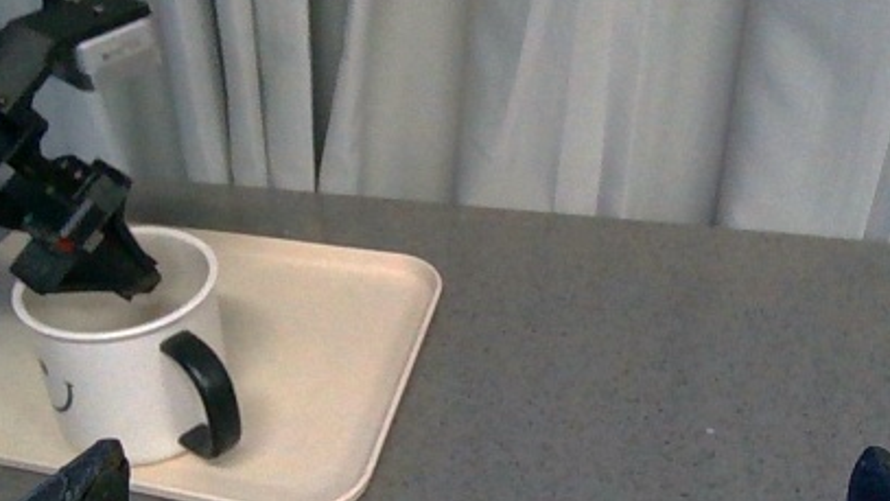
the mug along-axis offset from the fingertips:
0.245 m
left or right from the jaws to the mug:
left
